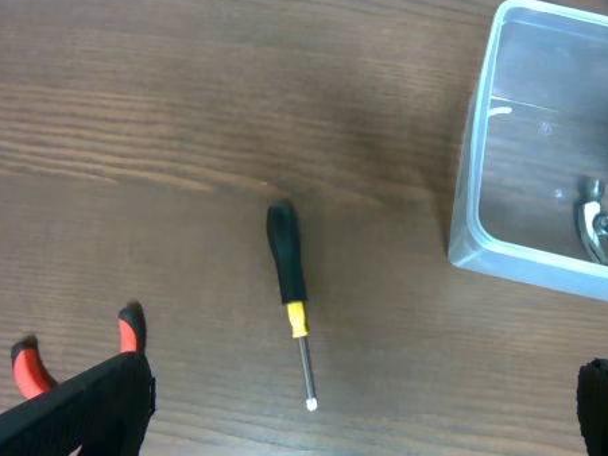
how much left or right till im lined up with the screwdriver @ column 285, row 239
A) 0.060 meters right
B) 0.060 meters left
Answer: B)
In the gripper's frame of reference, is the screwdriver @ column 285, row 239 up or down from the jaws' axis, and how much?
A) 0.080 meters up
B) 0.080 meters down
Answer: B)
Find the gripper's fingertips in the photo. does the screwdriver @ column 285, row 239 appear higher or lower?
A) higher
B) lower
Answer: A)
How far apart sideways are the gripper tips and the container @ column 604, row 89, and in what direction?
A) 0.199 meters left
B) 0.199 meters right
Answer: B)
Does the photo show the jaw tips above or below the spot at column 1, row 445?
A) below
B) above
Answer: B)
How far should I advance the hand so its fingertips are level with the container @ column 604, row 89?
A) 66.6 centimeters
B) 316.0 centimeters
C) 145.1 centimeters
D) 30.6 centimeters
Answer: D)
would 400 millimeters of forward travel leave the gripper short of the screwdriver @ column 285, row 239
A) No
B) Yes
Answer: A)
